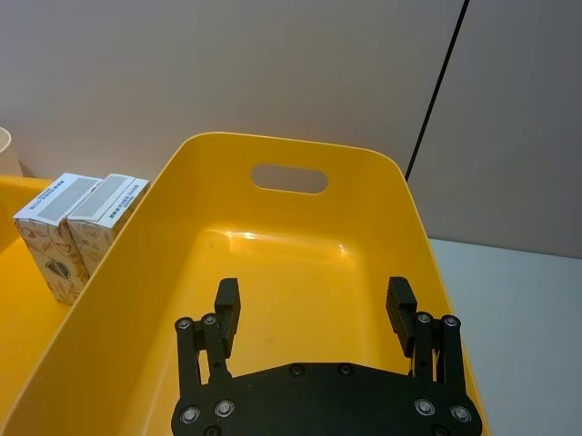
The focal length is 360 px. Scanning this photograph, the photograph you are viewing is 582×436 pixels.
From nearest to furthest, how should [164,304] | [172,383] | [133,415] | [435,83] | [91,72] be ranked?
[133,415]
[172,383]
[164,304]
[435,83]
[91,72]

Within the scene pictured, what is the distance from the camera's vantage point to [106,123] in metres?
0.39

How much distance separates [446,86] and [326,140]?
12.2 cm

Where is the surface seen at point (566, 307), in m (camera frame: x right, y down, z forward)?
(0.282, 0.093, 0.365)

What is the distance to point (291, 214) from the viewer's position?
395 millimetres

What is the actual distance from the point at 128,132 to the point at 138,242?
0.20 m

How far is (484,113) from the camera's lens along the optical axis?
33.8 cm

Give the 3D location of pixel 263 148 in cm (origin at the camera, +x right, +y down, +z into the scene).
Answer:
(-2.9, -6.8, 35.2)

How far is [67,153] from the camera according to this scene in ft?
1.38

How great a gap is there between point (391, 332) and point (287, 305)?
0.330 feet

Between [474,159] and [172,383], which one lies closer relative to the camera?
[172,383]

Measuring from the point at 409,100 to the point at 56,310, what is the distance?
37.1 centimetres

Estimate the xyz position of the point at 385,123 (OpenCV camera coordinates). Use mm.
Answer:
(92, -95, 356)

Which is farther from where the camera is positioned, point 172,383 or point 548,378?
point 548,378

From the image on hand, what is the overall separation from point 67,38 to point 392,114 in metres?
0.32

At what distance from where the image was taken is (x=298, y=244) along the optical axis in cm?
40.4

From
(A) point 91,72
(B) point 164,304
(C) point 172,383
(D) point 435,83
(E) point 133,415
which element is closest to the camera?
(E) point 133,415

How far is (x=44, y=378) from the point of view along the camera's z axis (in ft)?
0.52

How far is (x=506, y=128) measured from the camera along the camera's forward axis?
0.34 m

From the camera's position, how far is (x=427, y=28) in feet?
0.98

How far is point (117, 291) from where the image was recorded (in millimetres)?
225

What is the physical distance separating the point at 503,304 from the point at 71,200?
1.331 feet
